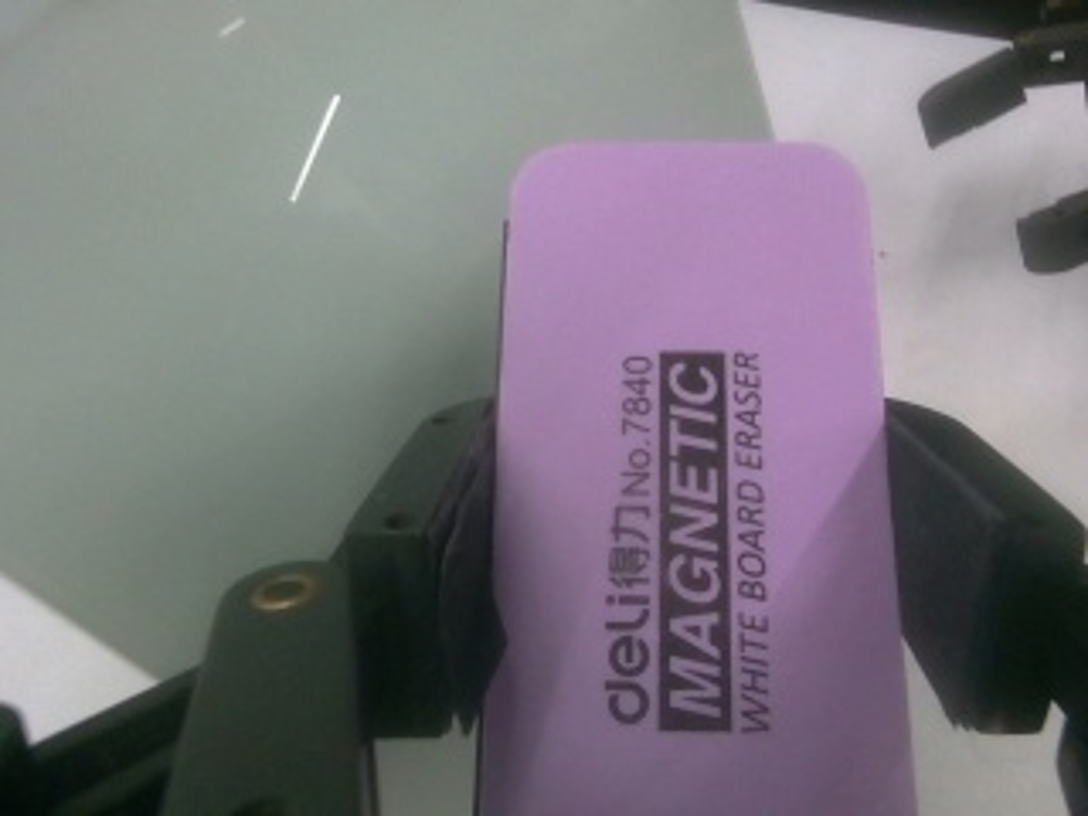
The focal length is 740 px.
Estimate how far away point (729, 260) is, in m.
0.089
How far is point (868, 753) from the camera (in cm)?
7.7
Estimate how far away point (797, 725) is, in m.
0.077
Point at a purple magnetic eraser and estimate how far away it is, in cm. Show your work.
Position in the image: (698, 691)
Endpoints: (498, 479), (885, 479)
Size in the image = 885 − 498 = 387 px
Actual size ≈ 4.4 cm
Depth = focal length × actual size / size in the image = 740 × 4.4 / 387 = 8.4 cm
